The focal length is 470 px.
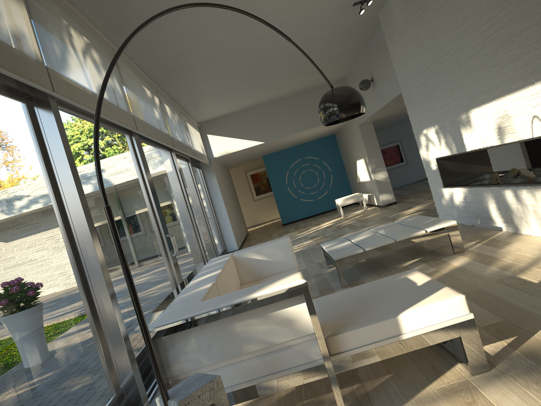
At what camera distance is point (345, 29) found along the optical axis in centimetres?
690

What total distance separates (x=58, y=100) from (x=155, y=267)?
1749mm

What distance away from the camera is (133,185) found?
14.4ft

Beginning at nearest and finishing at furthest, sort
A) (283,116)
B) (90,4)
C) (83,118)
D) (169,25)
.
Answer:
(83,118) → (90,4) → (169,25) → (283,116)

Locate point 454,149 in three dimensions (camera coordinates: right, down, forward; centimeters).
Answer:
(214, -55, 545)

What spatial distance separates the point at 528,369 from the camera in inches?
81.7

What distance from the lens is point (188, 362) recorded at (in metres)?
2.15

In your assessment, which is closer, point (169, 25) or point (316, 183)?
point (169, 25)

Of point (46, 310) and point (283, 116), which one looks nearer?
point (46, 310)

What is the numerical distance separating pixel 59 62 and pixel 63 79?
0.13m

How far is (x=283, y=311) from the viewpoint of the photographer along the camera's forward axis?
215 centimetres

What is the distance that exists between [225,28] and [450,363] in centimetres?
439

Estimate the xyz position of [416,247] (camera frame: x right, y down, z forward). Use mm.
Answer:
(1663, 573, 5351)

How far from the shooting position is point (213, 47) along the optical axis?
234 inches

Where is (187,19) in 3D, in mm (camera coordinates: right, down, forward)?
(-859, -1844, 4865)

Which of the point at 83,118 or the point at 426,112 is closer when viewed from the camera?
the point at 83,118

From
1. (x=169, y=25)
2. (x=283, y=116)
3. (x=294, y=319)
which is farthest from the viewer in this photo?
(x=283, y=116)

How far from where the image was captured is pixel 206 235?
8256mm

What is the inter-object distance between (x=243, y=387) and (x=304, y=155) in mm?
12142

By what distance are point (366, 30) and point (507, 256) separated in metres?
4.62

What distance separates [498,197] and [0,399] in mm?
4480

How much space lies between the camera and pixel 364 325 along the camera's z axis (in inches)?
85.3

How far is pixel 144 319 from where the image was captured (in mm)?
1681
